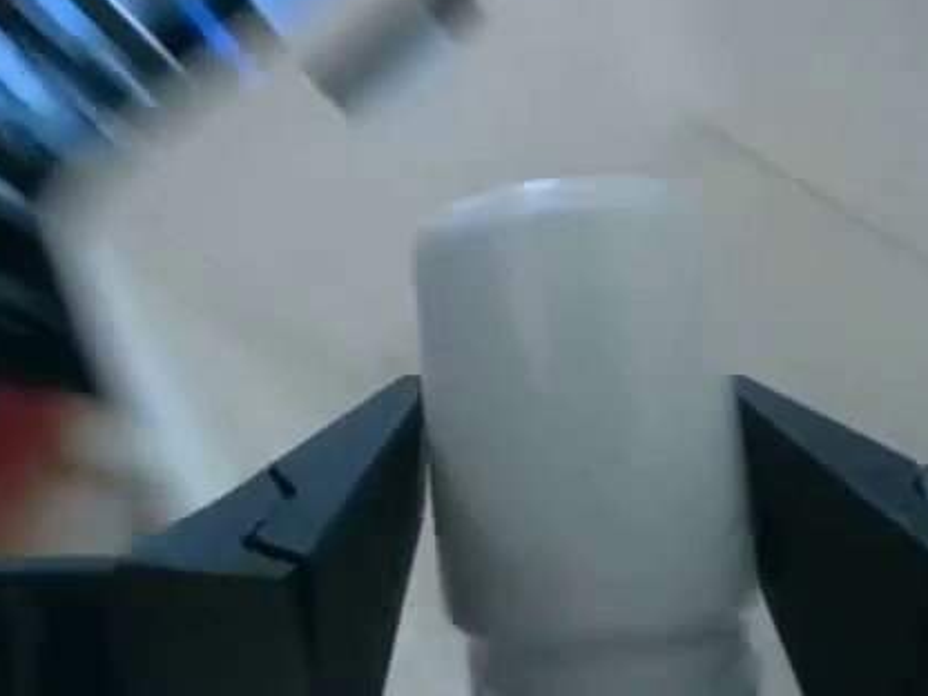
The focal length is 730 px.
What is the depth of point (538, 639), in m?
0.08
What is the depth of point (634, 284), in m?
0.09
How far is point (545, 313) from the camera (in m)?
0.09
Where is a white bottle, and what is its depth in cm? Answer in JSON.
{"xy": [581, 429], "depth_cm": 8.4}
